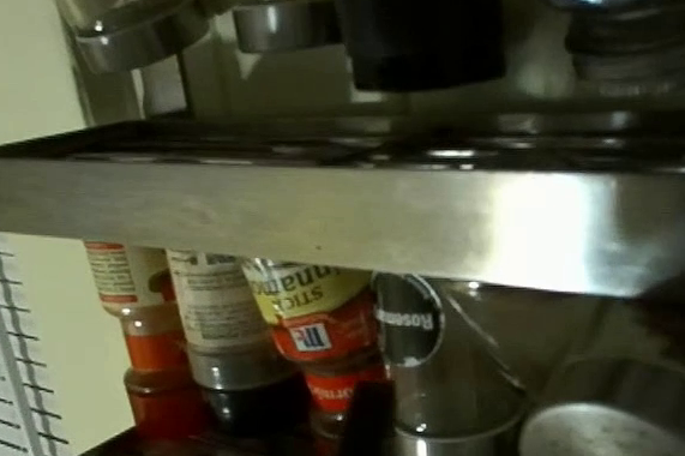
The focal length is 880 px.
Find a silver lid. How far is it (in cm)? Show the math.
Position in the image: (127, 47)
Edge pixels: (83, 57), (208, 20)
Apparent size = √((208 - 83)² + (57 - 20)²) = 130 px
Actual size ≈ 4.3 cm
Distance = focal length · actual size / apparent size = 880 · 4.3 / 130 = 29.1 cm
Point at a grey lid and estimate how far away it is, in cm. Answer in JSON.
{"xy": [638, 455], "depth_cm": 16.9}
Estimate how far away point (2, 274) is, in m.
0.623
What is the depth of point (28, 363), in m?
0.641
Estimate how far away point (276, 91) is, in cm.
31.7
